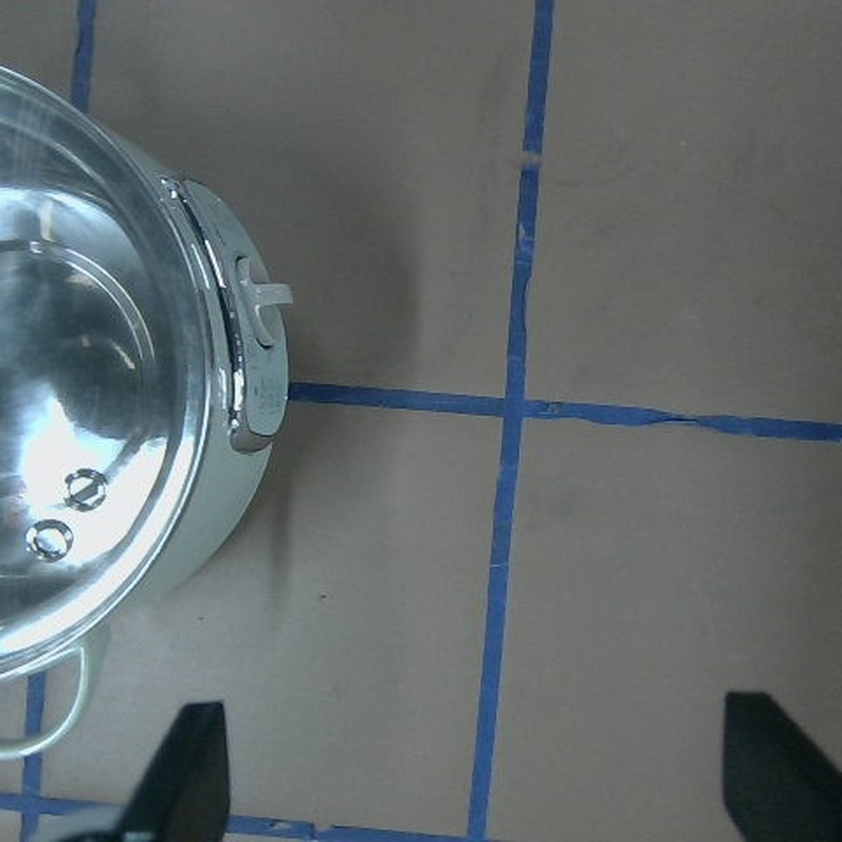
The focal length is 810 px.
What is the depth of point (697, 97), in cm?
42.2
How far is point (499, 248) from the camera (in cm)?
42.7
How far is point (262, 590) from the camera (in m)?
0.436
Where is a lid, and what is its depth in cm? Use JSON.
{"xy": [9, 525], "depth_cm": 38.4}
